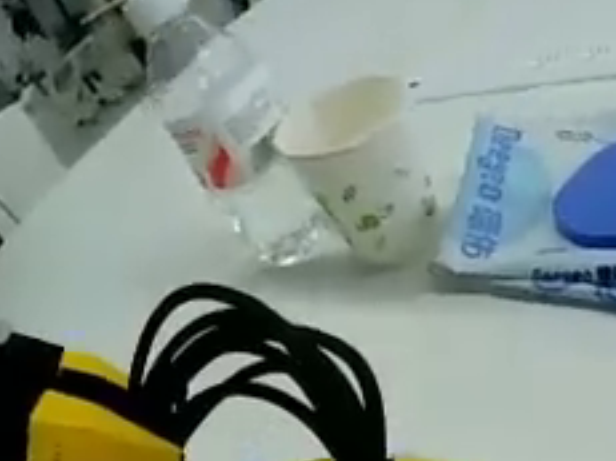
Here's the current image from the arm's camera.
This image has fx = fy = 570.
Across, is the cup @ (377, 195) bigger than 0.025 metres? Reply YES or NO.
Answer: YES
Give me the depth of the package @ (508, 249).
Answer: 25.7 centimetres
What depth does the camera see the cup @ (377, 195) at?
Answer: 26.1 centimetres
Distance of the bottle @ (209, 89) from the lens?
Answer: 26.9 centimetres
